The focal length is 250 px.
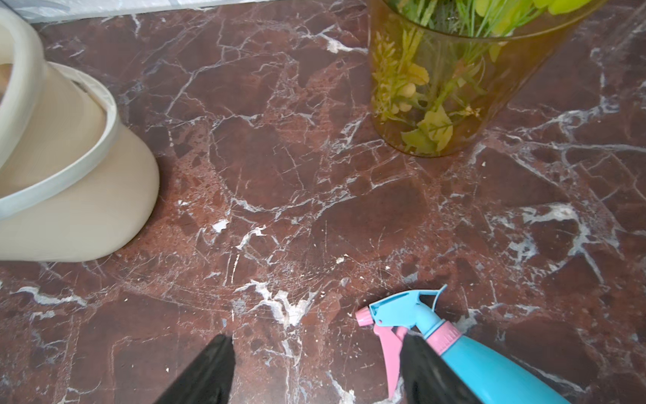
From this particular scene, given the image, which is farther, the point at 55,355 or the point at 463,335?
the point at 55,355

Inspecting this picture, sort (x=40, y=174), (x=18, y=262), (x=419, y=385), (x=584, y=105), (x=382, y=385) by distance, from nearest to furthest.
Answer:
1. (x=419, y=385)
2. (x=40, y=174)
3. (x=382, y=385)
4. (x=584, y=105)
5. (x=18, y=262)

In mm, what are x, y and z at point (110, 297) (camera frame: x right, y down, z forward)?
(-267, 112, 313)

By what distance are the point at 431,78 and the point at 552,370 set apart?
266mm

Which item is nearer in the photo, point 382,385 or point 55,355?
point 382,385

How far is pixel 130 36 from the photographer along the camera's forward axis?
453mm

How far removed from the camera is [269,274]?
0.30 meters

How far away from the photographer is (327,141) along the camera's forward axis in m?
0.34

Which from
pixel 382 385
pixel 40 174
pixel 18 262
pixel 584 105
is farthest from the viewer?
pixel 18 262

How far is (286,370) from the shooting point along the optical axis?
267 mm

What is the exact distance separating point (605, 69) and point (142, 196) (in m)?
0.58

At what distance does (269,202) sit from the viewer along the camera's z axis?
0.32 meters

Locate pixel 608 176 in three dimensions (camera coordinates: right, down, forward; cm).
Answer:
(30.5, -2.6, 28.1)

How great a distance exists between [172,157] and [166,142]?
0.090 ft

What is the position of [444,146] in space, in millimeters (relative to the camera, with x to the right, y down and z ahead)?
(134, -58, 287)

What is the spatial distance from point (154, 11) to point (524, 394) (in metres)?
0.73

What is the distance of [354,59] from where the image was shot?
37.1 centimetres

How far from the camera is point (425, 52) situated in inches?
7.12

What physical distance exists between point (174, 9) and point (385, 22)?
19.69 inches

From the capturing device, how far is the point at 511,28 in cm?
20.8

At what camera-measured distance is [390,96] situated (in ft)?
0.80

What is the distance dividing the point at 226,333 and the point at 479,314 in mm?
267

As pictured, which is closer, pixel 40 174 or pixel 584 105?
pixel 40 174
